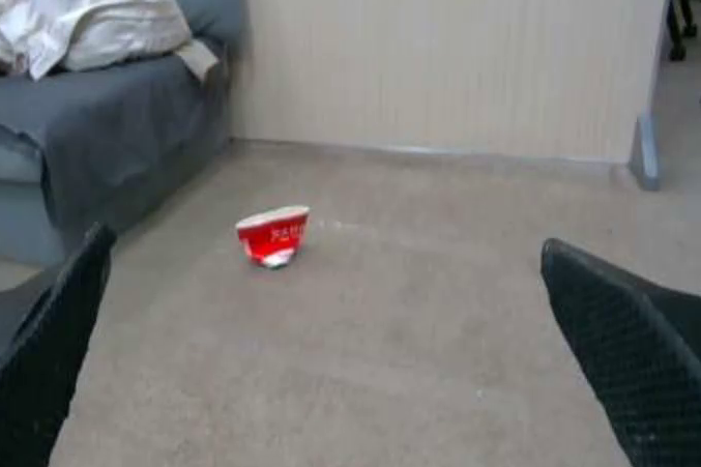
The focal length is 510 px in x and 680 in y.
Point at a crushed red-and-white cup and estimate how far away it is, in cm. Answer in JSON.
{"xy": [273, 233], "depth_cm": 108.3}
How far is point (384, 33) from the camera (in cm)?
145.4
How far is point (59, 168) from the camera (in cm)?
101.7
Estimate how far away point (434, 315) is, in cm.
91.4
